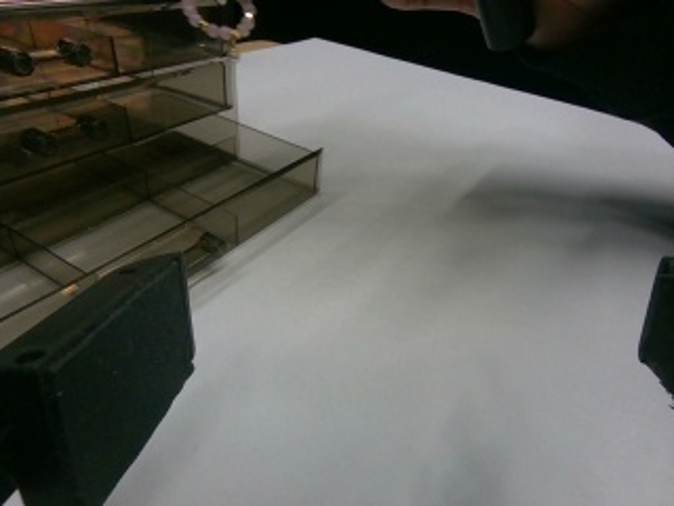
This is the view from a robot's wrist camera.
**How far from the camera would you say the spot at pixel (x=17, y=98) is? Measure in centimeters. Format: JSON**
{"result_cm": 20.0}

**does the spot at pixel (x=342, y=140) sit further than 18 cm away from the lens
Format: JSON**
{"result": true}

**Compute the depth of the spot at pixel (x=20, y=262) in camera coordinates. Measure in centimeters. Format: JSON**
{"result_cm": 22.0}

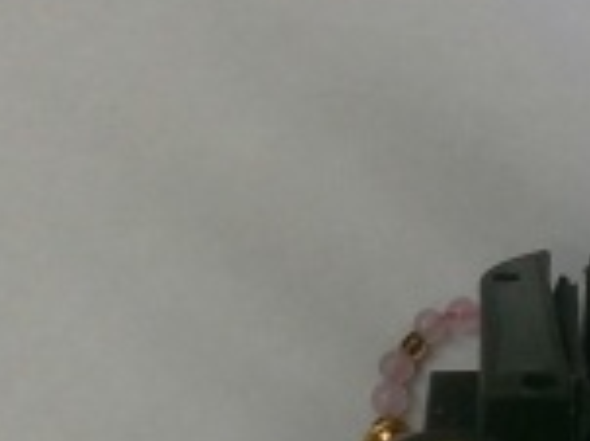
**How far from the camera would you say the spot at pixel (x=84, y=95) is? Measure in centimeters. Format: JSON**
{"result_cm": 14.5}

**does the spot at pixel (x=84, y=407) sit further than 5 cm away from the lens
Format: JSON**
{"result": true}

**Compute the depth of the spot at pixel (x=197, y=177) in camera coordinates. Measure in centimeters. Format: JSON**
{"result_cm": 13.4}

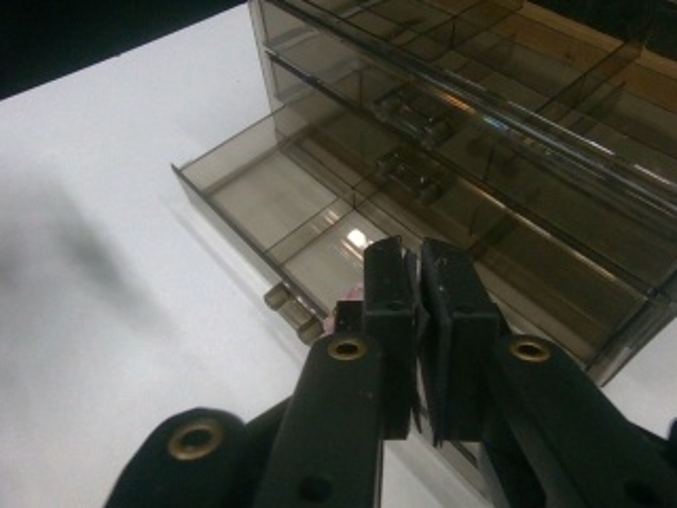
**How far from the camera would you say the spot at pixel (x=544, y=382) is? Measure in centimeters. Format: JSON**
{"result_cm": 6.1}

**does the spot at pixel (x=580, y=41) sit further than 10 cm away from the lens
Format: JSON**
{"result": true}

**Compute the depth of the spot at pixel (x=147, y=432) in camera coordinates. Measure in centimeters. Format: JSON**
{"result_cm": 20.5}

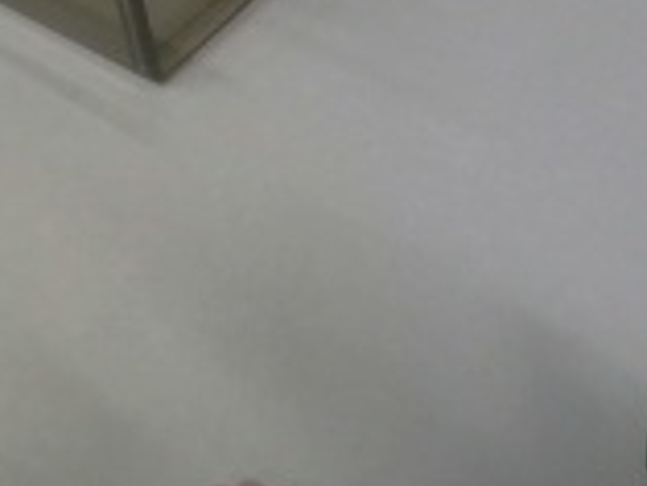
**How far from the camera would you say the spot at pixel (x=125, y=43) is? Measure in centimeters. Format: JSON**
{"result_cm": 19.1}

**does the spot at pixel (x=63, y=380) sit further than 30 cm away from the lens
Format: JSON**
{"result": false}

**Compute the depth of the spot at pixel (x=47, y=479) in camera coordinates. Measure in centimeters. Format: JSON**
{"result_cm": 13.9}

